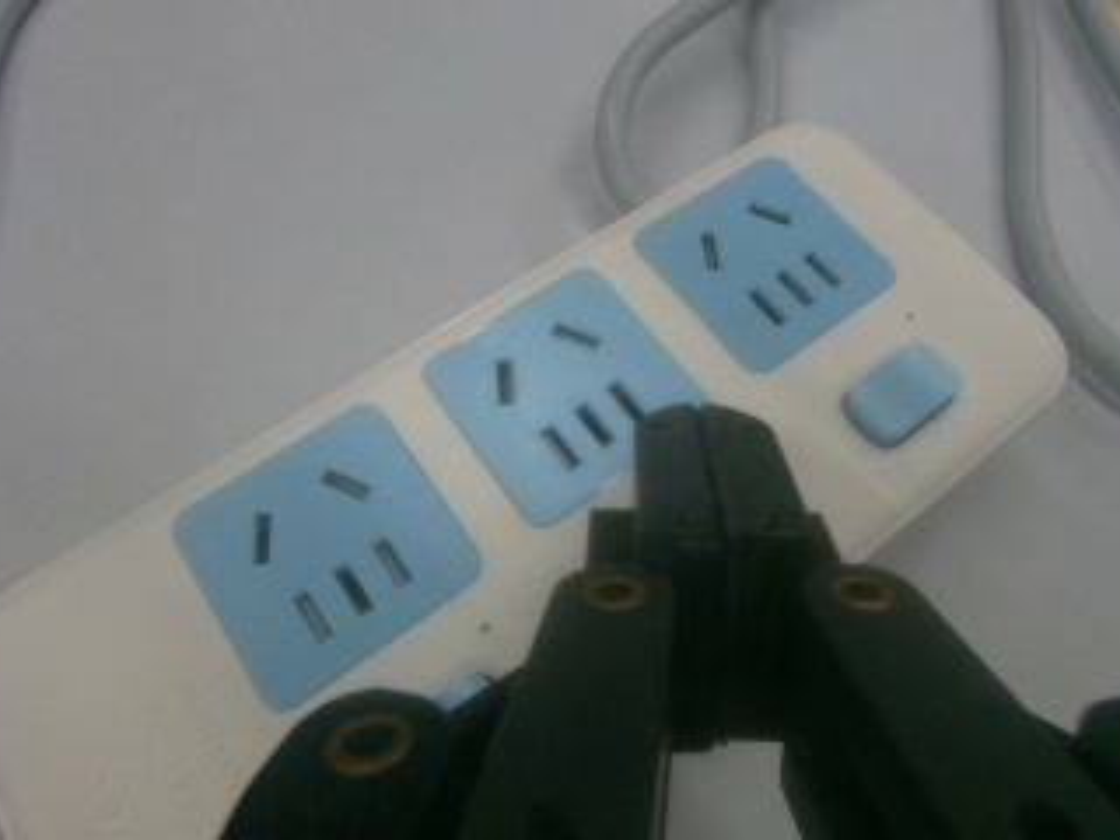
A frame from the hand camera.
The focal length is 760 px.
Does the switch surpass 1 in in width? nope
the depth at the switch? roughly 4.7 in
